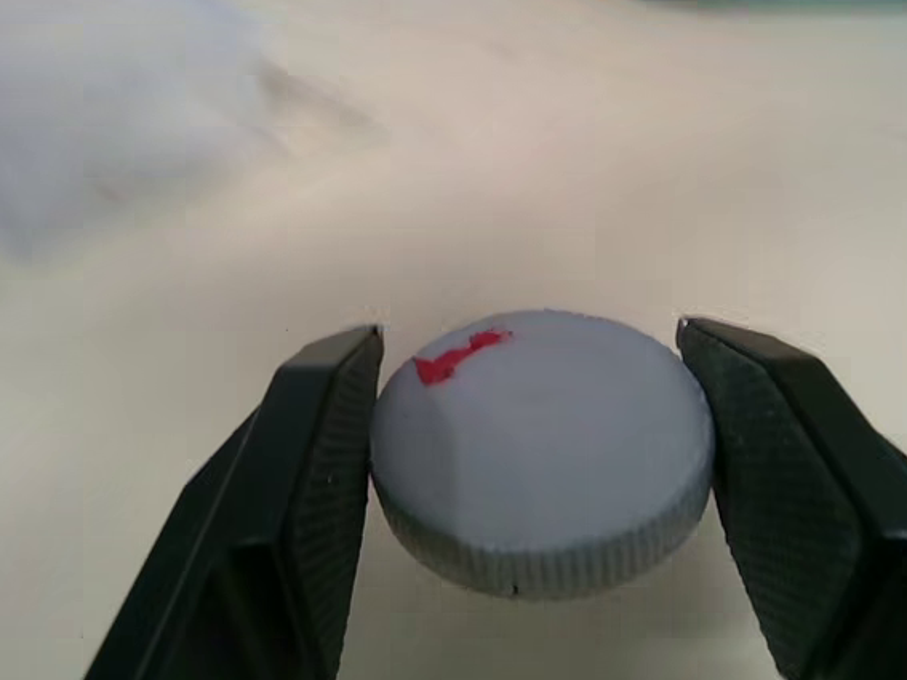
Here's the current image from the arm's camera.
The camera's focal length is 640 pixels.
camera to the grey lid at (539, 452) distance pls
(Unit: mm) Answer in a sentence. Seen from the camera, the grey lid at (539, 452) lies at a depth of 77mm.
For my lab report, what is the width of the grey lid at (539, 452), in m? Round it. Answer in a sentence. The width of the grey lid at (539, 452) is 0.04m.
